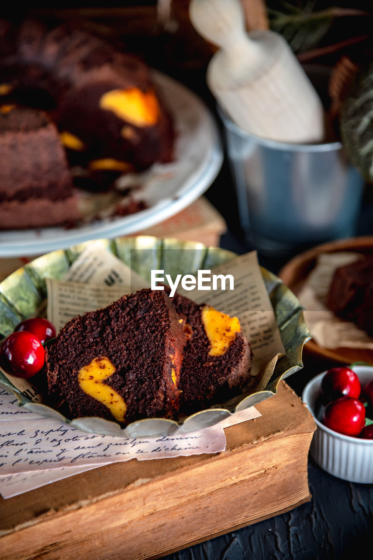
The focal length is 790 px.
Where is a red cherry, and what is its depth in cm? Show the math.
Location: (345, 416)
Edges: (323, 411), (364, 420)
Size in the image = sqrt((364 - 323)^2 + (420 - 411)^2) = 42 px
True size ≈ 2.2 cm
Depth = focal length * true size / size in the image = 790 * 2.2 / 42 = 41.4 cm
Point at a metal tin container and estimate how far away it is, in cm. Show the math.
Location: (291, 191)
Edges: (228, 155), (354, 227)
Size in the image = sqrt((354 - 228)^2 + (227 - 155)^2) = 145 px
True size ≈ 11.2 cm
Depth = focal length * true size / size in the image = 790 * 11.2 / 145 = 61.0 cm
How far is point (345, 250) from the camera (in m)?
0.592
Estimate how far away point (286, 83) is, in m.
0.554
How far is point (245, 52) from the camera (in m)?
0.546
